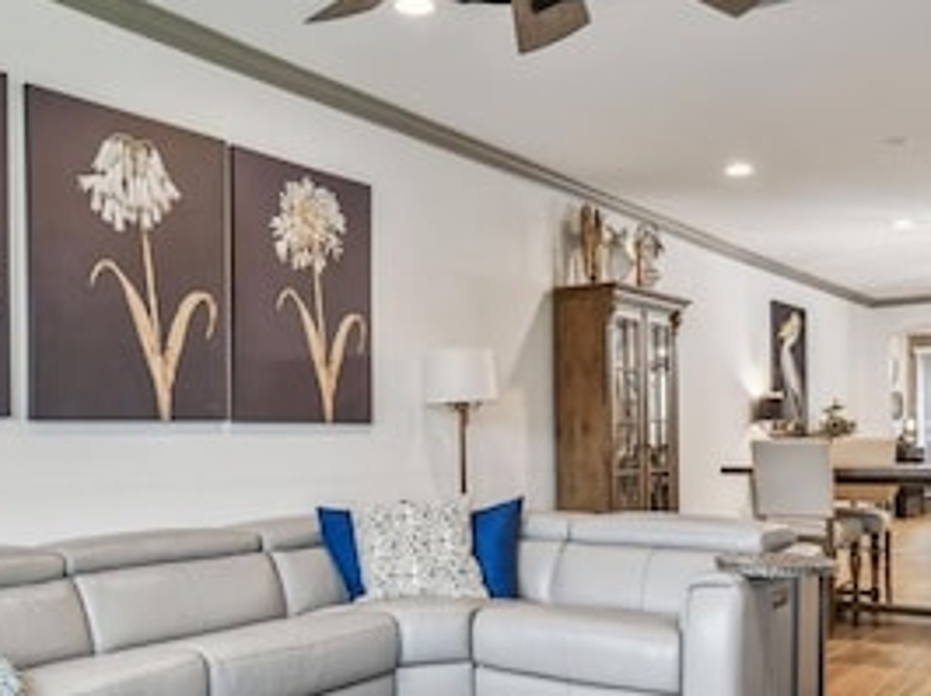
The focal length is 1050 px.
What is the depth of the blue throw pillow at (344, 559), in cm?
430.9
